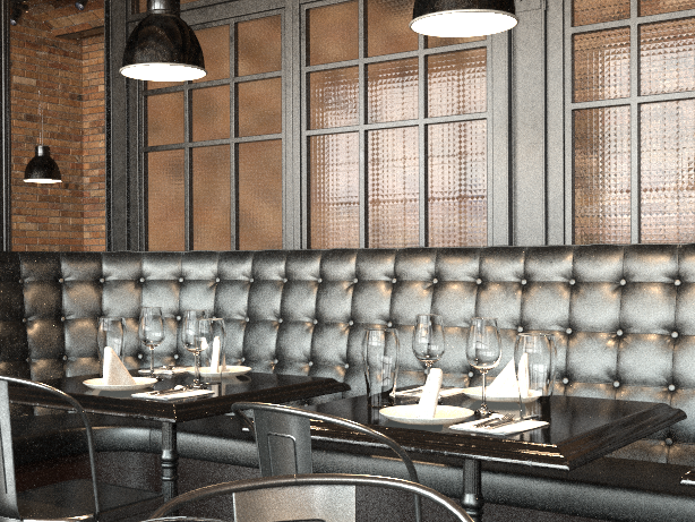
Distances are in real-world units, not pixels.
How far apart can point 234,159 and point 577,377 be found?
222 cm

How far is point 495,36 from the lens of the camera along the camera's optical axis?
4215 mm

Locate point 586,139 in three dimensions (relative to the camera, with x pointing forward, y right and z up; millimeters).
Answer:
(4031, 945, 479)

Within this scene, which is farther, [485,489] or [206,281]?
[206,281]

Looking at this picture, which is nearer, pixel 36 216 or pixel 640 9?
pixel 640 9

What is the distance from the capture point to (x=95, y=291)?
447 cm

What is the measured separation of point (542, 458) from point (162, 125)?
12.0 ft

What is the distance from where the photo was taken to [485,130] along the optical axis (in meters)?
4.27

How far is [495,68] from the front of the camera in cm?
422

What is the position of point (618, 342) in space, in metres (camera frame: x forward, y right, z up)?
(3.45, 0.92, -0.28)

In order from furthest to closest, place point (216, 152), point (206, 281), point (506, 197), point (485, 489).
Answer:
point (216, 152), point (206, 281), point (506, 197), point (485, 489)

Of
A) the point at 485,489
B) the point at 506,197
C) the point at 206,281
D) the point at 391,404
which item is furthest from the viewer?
the point at 206,281

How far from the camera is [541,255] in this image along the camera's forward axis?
3.65m

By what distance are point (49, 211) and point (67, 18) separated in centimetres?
192

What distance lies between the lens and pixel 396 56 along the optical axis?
449 cm

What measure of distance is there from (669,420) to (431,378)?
2.32 ft

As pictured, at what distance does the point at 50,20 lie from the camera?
9952 millimetres

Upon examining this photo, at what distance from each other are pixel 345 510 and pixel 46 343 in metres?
3.24

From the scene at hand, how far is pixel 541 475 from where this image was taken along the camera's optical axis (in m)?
3.04

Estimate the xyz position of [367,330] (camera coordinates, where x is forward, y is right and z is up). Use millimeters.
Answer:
(2714, 53, -186)

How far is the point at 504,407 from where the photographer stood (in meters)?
2.71

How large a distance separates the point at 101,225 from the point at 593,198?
23.7ft

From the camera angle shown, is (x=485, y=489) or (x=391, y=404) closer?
(x=391, y=404)
